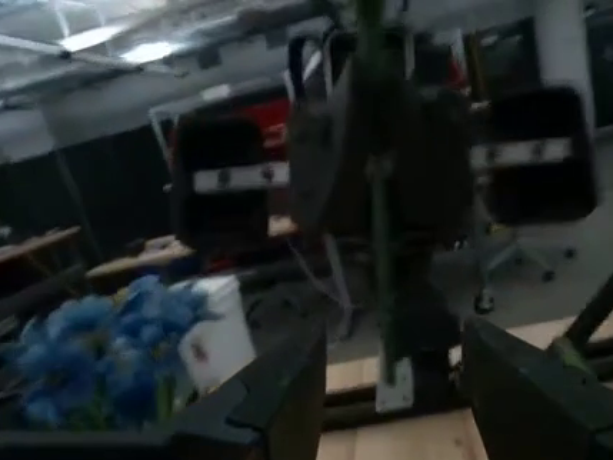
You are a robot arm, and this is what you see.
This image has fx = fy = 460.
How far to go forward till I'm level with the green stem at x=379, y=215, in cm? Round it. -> 9 centimeters
